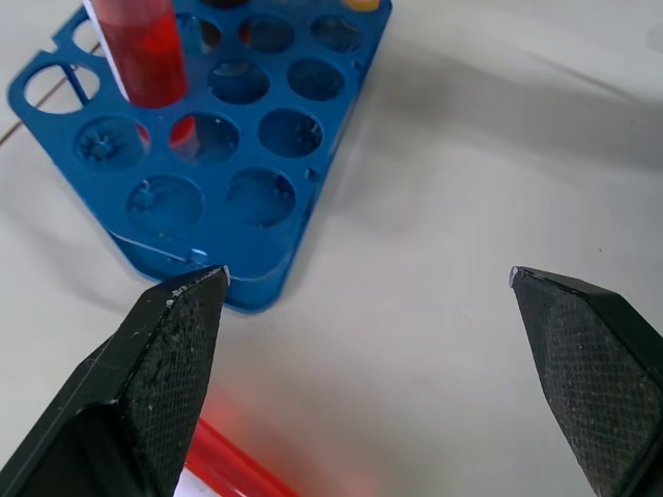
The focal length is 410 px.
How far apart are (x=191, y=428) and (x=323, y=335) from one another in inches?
4.36

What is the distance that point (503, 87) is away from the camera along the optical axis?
0.884 ft

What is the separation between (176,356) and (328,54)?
0.172m

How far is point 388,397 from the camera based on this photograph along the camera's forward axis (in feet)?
0.581

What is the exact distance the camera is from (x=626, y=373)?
0.203 ft

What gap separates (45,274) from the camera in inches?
7.04

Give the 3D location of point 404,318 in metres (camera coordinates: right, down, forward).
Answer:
(0.035, 0.032, 0.193)

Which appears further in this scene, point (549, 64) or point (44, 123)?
point (549, 64)

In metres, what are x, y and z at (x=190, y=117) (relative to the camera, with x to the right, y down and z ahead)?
(-0.063, -0.060, 0.182)

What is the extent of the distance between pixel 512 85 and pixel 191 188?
8.89 inches

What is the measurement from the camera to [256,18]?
0.202 meters

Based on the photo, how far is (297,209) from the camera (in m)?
0.159

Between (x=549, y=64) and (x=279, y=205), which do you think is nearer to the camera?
(x=279, y=205)

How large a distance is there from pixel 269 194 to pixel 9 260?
0.119m

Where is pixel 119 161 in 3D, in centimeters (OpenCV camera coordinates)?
(-9.3, -4.0, 17.9)

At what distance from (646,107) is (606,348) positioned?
306 millimetres

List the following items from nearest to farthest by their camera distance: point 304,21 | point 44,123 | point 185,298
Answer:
point 185,298 → point 44,123 → point 304,21

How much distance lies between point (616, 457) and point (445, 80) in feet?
0.813

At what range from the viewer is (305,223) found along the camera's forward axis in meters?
0.204

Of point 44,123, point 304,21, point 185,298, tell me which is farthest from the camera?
point 304,21

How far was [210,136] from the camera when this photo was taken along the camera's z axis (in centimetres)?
19.2

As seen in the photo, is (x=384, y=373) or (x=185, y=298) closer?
(x=185, y=298)

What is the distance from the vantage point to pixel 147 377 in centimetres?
6.1
